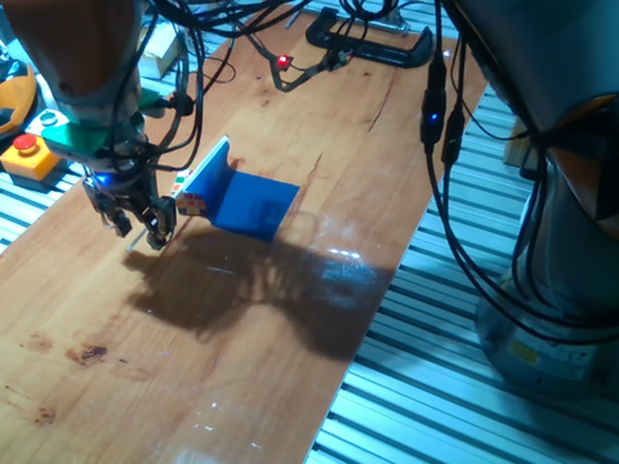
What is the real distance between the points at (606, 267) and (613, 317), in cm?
5.8
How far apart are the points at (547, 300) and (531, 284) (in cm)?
2.6
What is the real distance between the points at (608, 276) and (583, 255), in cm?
3.3
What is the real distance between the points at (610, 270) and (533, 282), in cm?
8.3
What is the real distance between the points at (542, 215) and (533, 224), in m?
0.017
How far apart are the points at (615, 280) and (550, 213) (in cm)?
10.1
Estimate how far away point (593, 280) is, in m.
0.653
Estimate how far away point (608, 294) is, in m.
0.649
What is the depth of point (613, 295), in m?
0.649
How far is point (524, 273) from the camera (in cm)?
71.1
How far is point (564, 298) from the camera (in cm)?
66.9
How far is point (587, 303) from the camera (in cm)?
65.7
